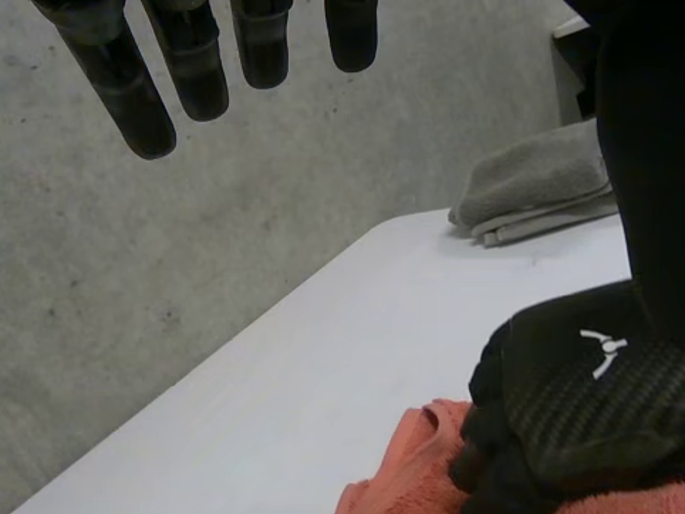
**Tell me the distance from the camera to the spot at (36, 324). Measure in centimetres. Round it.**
approximately 60 cm

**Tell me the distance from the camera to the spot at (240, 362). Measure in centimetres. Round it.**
approximately 67 cm

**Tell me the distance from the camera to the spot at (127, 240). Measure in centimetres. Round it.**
approximately 68 cm

